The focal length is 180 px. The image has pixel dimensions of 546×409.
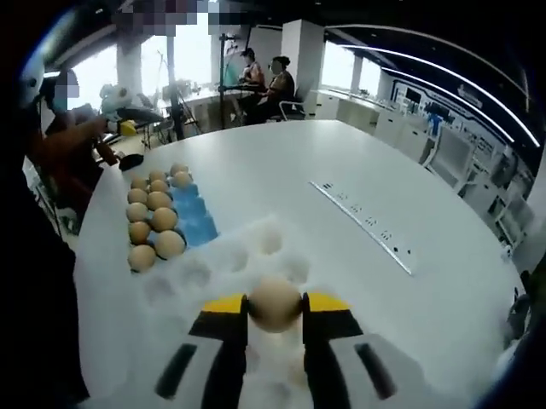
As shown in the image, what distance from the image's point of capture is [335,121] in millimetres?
880

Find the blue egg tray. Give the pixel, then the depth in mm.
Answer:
(198, 225), 253 mm

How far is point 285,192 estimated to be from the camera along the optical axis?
36.3cm

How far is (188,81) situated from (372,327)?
351.4cm

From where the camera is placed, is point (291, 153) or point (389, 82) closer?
point (291, 153)

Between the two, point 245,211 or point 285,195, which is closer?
point 245,211

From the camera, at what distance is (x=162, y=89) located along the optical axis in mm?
2028

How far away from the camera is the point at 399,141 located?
6.081ft

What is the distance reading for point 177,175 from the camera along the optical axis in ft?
0.98

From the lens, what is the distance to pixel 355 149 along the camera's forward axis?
58.2 cm

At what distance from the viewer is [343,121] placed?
2.77 m

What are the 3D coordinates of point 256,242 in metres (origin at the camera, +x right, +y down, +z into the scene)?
(-0.025, 0.042, 0.229)

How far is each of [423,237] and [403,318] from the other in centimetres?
20.2

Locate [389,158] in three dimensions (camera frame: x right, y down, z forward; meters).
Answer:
(0.442, -0.202, 0.576)

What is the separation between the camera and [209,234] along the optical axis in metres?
0.24

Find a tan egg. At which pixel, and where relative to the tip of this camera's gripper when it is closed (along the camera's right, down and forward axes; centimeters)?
[275,300], offset (-1.2, -0.2, -3.2)

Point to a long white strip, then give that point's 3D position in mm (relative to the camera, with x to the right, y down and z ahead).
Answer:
(363,225), at (163, 29, 306)

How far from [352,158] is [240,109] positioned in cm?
193.7

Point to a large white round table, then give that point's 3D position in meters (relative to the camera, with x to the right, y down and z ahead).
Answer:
[350,170], at (0.205, -0.108, 0.457)

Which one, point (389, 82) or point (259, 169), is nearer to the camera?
point (259, 169)

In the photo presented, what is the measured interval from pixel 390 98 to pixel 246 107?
5.78 metres
